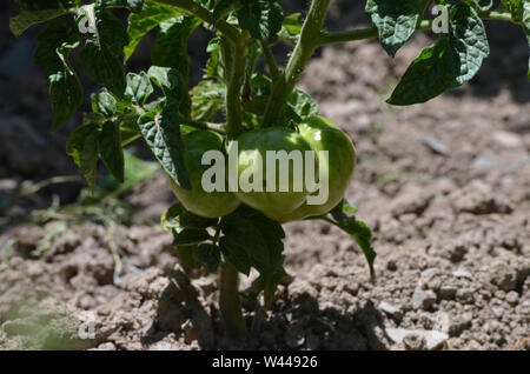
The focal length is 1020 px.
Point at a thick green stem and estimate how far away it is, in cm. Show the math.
Position in the image: (372, 31)
Opposite edges: (320, 40), (509, 14)
Size in pixels = √((509 − 320)² + (40 − 14)²) = 191 px
Physical size ≈ 12.6 cm
Depth = focal length × physical size / size in pixels = 1020 × 12.6 / 191 = 67.3 cm
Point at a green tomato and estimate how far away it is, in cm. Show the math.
Position in the image: (335, 164)
Opposite edges: (320, 214), (332, 122)
Size in pixels = √((332 − 320)² + (214 − 122)²) = 93 px
Physical size ≈ 6.2 cm
Depth = focal length × physical size / size in pixels = 1020 × 6.2 / 93 = 68.0 cm
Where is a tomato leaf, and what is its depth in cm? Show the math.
Position in the image: (59, 69)
Opposite edges: (53, 21), (65, 122)
Size in pixels = √((65 − 53)² + (122 − 21)²) = 102 px
Physical size ≈ 6.4 cm
Depth = focal length × physical size / size in pixels = 1020 × 6.4 / 102 = 64.0 cm
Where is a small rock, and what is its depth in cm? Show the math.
Position in the image: (425, 334)
Opposite edges: (386, 332), (445, 340)
Size in pixels = √((445 − 386)² + (340 − 332)²) = 60 px
Physical size ≈ 4.6 cm
Depth = focal length × physical size / size in pixels = 1020 × 4.6 / 60 = 78.2 cm
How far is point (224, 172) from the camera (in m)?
0.686
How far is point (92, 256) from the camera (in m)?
0.938
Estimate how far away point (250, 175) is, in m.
0.659
